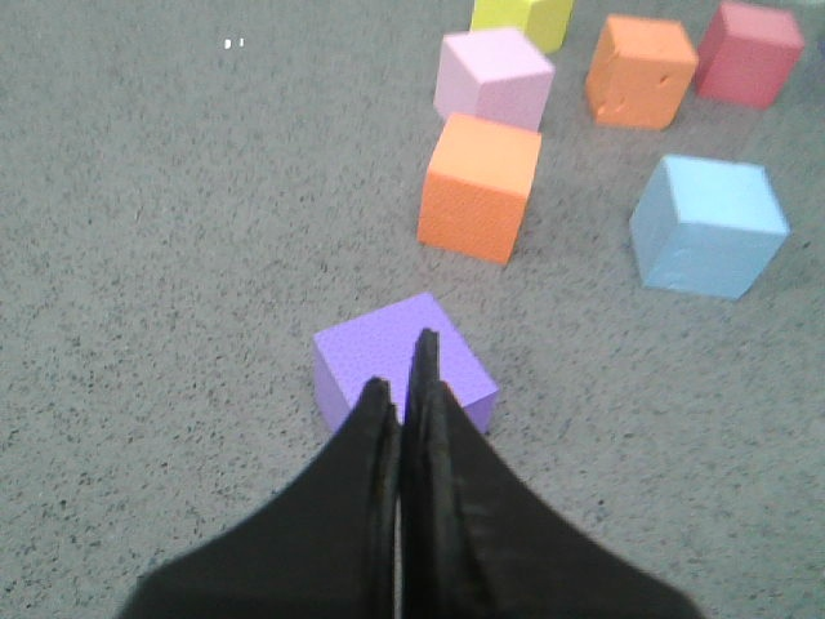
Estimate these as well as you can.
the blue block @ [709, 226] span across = 90 millimeters
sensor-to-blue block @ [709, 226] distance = 352 millimeters
